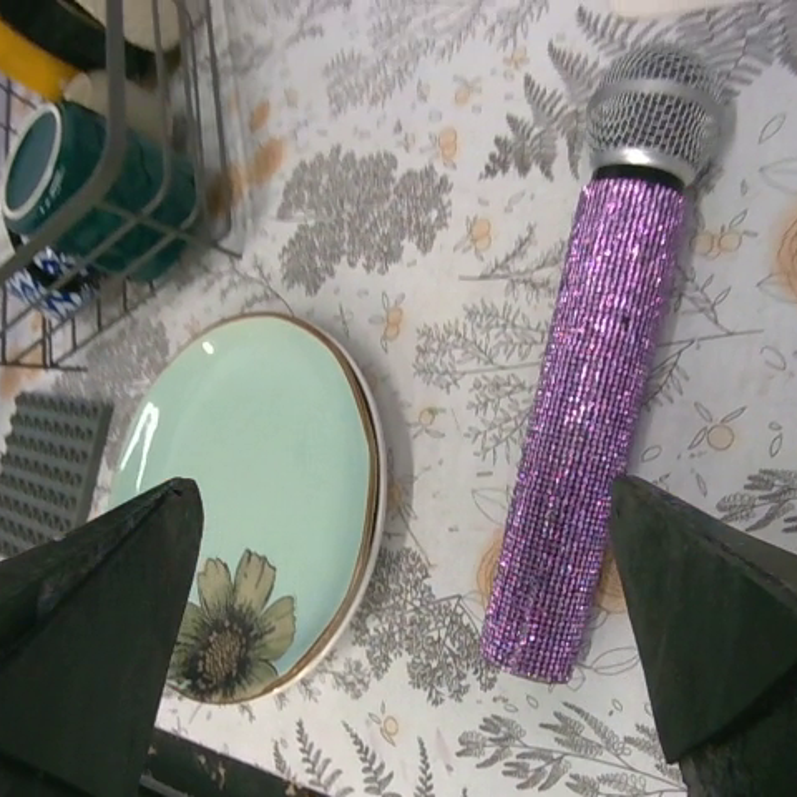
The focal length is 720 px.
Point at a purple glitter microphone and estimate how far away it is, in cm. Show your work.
Position in the image: (656, 115)
Edge pixels: (502, 668), (678, 49)
Apparent span = √((678 - 502)² + (668 - 49)²) = 644 px
Physical span ≈ 22.9 cm
Depth = focal length · physical span / apparent span = 720 · 22.9 / 644 = 25.6 cm
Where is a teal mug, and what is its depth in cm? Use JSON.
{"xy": [55, 153], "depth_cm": 38.4}
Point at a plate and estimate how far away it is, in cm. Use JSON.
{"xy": [256, 424], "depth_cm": 40.1}
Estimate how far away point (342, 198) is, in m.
0.407
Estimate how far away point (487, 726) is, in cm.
29.1
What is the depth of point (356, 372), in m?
0.337
